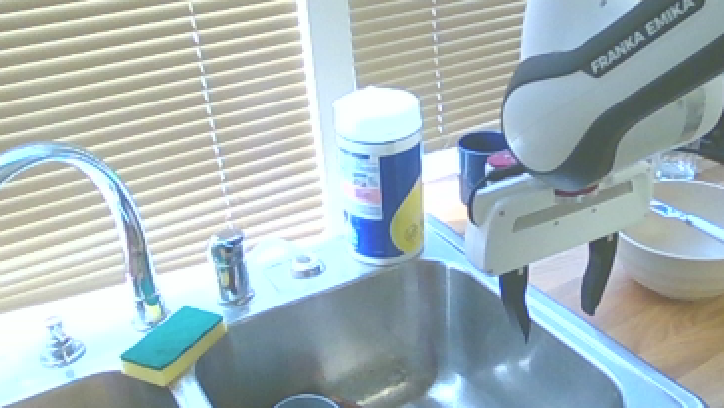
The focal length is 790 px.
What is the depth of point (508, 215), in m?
0.69
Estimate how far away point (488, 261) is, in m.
0.70
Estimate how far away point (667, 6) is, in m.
0.46
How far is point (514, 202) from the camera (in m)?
0.69
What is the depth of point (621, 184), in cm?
75.0
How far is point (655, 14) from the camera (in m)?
0.47
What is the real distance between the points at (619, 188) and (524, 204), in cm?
11.5
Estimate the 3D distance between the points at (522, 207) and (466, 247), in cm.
6.4
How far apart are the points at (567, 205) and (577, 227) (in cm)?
2.8
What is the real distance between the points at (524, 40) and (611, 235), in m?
0.23
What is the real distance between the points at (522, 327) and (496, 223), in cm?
13.4
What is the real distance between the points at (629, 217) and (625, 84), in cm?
30.6
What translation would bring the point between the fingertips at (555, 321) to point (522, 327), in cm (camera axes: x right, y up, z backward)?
-4.0, 0.3, 3.8
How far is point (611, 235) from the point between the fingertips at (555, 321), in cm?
10.4
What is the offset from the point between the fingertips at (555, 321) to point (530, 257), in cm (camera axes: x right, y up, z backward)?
-3.8, 7.5, 7.6
